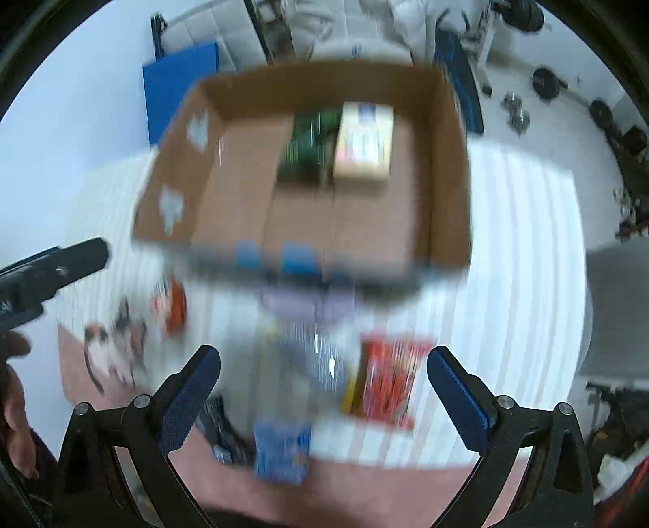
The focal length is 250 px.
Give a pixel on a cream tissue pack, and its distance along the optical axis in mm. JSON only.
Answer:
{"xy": [365, 142], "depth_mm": 233}

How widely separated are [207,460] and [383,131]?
0.496 metres

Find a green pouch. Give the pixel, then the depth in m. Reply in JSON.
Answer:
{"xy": [310, 146], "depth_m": 0.241}

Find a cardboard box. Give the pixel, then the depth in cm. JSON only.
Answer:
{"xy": [446, 162], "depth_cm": 20.3}

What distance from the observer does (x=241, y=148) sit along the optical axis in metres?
0.310

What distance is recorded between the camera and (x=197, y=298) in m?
0.302

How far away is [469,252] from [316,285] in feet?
0.471

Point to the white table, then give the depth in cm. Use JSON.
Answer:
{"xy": [518, 243], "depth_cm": 24.8}

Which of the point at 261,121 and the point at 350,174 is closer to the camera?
the point at 350,174

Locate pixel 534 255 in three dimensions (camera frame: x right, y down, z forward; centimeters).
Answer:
(27.6, -2.8, 24.2)

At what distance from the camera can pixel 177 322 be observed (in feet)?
0.936

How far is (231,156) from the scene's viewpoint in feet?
1.022

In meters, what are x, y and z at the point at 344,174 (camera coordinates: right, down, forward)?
(0.021, -0.103, 0.237)

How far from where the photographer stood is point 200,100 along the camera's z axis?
24.7cm

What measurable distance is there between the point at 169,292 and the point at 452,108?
14.87 inches

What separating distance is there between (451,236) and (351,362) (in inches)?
6.51

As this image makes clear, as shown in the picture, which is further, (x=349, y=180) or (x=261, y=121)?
(x=261, y=121)

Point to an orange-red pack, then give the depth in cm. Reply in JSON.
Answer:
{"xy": [170, 305], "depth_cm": 27.4}

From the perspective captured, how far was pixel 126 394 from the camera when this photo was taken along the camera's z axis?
30.9 centimetres

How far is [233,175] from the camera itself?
308 mm

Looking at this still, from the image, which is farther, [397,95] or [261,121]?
[261,121]

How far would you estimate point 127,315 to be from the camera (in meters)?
0.324
